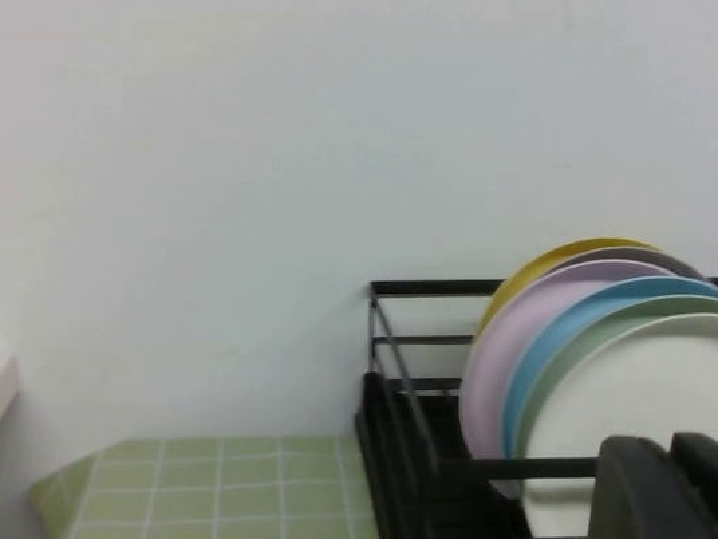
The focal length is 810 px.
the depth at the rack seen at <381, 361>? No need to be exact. Estimated at 73 centimetres.
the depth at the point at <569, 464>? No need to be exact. Estimated at 44 centimetres.
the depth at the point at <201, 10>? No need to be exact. Estimated at 63 centimetres.
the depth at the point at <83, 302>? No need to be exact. Estimated at 69 centimetres.
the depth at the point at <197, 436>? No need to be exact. Estimated at 74 centimetres.
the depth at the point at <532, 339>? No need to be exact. Estimated at 52 centimetres.
